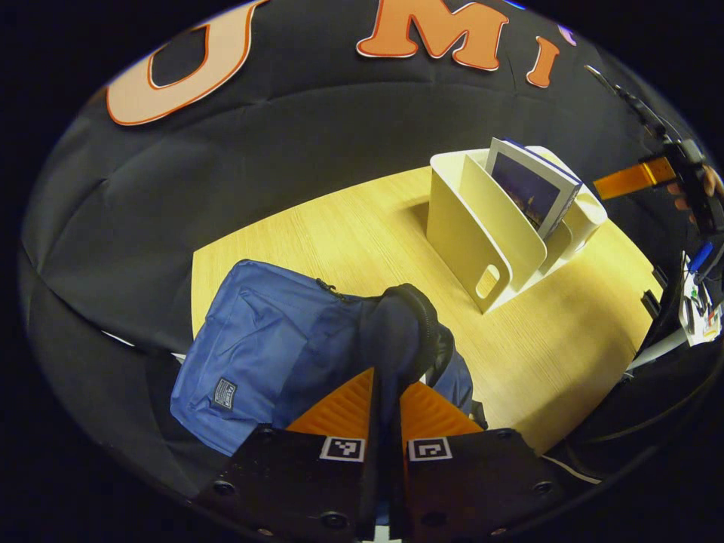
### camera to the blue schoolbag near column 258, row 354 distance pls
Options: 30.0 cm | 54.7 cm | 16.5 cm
30.0 cm

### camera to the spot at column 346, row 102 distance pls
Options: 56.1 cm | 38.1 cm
38.1 cm

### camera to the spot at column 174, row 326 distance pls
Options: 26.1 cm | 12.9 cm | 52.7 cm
52.7 cm

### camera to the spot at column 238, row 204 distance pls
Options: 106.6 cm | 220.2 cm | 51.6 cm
51.6 cm

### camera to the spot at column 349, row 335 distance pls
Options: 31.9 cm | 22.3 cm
31.9 cm

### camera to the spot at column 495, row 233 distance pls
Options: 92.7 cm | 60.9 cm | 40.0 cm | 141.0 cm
40.0 cm

